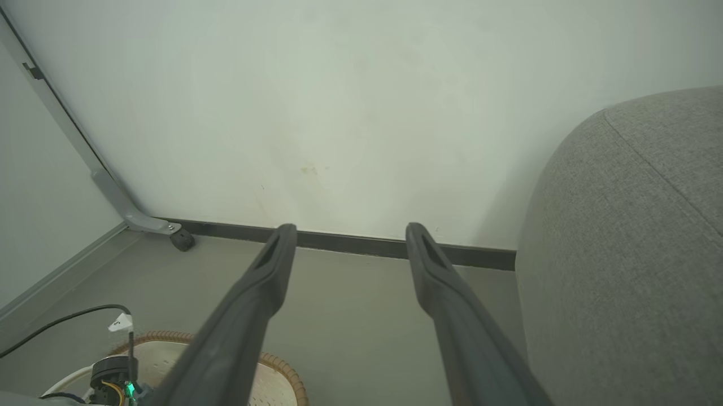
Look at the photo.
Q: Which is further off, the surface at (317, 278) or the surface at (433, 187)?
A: surface at (317, 278)
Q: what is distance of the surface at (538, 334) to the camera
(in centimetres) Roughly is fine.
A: 26
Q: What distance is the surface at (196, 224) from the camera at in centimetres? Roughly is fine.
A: 75
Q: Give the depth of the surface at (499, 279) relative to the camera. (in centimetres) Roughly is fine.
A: 49
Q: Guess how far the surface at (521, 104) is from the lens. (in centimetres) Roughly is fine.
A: 34
